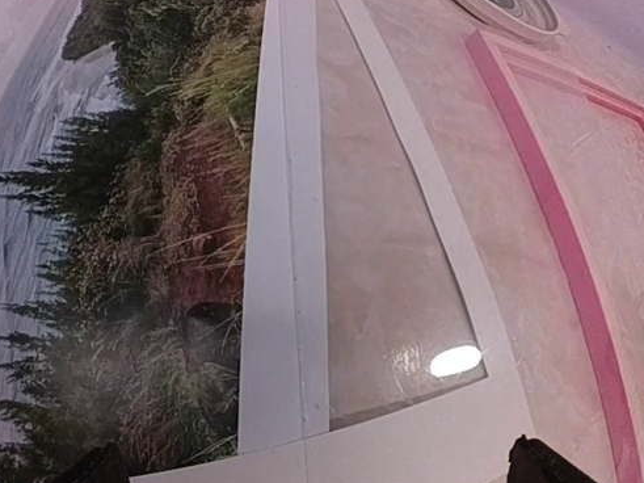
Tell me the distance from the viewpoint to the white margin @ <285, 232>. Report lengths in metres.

0.206 m

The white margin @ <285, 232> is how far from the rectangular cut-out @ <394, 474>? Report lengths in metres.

0.116 m

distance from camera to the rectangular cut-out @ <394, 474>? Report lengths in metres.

0.178 m

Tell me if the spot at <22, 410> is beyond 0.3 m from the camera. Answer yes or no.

no

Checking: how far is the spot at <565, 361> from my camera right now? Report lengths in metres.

0.249 m

